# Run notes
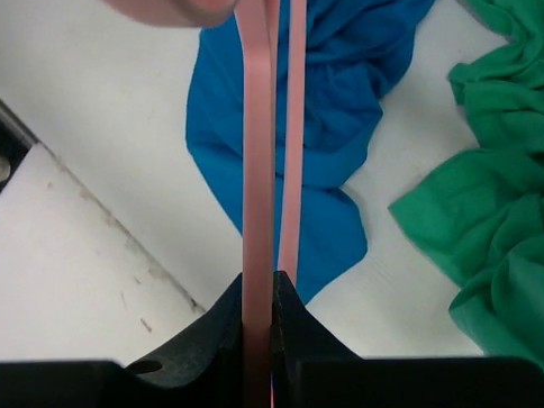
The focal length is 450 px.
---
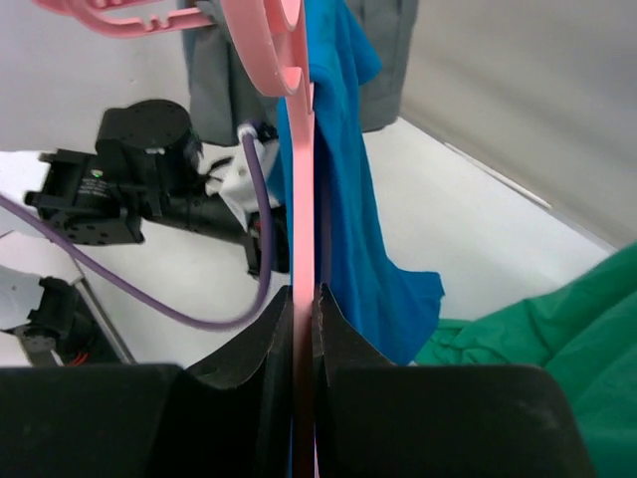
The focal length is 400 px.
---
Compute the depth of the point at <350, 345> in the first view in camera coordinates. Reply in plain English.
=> About 39.0 cm from the camera.
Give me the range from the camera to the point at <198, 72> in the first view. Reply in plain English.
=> Looks like 41.9 cm.
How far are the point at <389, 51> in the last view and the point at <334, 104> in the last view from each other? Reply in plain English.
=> Roughly 31.9 cm in a straight line.
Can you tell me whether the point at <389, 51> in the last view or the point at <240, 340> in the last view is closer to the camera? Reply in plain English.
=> Pretty sure it's the point at <240, 340> in the last view.
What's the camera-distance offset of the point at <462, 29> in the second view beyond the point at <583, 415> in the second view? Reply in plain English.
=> Roughly 27.9 cm.
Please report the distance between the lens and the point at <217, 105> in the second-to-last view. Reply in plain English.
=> Depth: 40.9 cm.
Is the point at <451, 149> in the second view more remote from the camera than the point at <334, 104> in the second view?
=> yes
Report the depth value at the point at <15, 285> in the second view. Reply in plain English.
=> Approximately 48.7 cm.
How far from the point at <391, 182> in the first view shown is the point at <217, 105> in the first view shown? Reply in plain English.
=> The distance is about 17.1 cm.
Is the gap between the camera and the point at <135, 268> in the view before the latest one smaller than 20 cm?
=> no
